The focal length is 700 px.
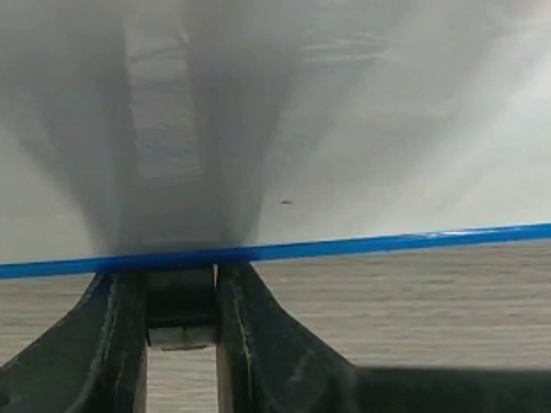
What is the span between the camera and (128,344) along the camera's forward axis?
9.5 cm

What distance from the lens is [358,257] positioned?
0.16 metres

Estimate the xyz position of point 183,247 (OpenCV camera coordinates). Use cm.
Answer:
(-1.8, 0.8, 13.4)

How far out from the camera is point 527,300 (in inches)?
6.77

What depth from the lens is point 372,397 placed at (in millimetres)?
35

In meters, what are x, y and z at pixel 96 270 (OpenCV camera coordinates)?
(-0.037, 0.013, 0.141)

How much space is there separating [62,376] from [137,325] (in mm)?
24

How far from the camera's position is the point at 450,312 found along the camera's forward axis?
17.1cm

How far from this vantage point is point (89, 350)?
0.09 meters

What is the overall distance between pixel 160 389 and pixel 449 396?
146 millimetres

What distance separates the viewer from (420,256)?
16.0 cm

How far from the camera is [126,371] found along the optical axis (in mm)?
86

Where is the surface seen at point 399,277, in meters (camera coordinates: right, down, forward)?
(0.028, 0.016, 0.163)

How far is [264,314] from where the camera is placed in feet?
0.36
